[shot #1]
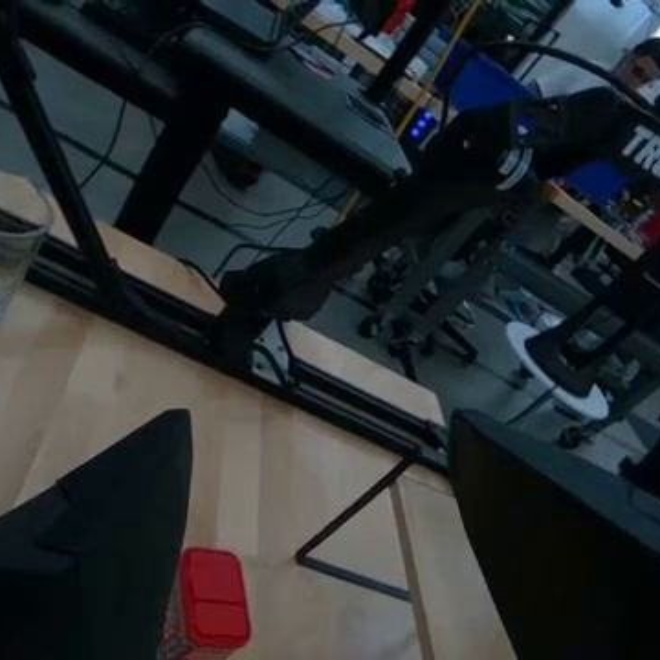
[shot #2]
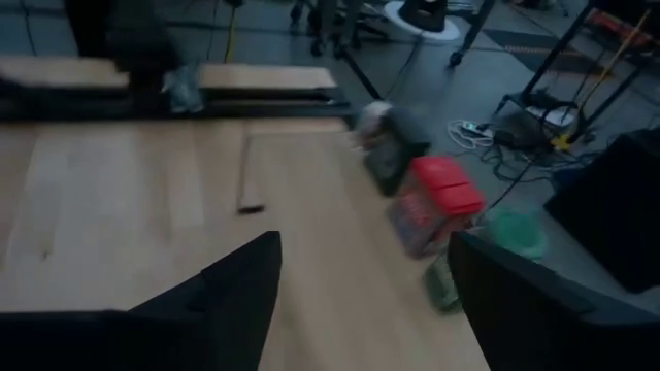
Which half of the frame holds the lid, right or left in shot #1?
left
